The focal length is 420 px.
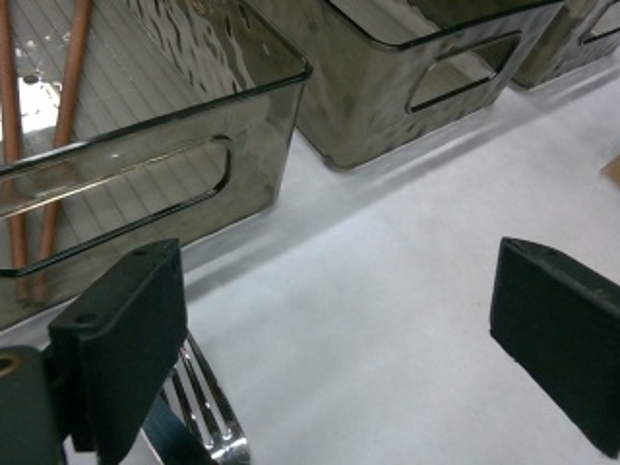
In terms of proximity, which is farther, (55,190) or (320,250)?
(320,250)

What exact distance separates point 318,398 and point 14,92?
0.693 ft

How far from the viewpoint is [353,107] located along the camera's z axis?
0.639 ft

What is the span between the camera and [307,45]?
201 millimetres

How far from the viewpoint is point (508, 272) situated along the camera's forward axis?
9.2 cm

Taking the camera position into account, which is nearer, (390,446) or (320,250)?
(390,446)

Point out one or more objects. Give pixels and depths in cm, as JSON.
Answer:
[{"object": "fork", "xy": [210, 415], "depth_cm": 14.8}]

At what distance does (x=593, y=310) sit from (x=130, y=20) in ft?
0.96

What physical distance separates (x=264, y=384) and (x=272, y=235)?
0.225ft

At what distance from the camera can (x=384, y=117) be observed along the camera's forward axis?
0.21m

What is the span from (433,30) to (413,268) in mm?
204

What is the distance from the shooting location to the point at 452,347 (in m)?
0.18

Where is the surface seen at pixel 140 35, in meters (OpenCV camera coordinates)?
(-0.105, -0.122, 0.258)

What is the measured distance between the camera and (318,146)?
23.0 centimetres

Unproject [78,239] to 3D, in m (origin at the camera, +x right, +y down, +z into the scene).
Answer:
(-0.097, 0.003, 0.174)

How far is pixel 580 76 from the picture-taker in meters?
0.34

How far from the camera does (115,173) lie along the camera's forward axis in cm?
12.5

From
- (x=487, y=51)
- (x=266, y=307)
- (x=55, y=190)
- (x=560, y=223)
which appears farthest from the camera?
(x=487, y=51)
